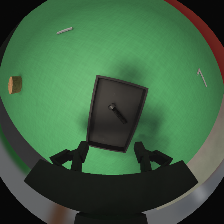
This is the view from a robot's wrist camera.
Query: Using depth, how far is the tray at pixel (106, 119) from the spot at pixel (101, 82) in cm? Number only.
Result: 6.4
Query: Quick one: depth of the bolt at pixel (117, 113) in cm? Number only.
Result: 12.7
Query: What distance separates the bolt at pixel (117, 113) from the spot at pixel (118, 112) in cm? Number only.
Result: 0.2
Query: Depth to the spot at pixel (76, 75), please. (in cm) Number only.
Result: 12.2
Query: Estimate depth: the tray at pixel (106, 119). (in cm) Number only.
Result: 14.1
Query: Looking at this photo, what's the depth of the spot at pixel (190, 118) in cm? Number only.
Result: 14.2
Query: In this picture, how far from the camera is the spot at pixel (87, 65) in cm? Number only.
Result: 11.8
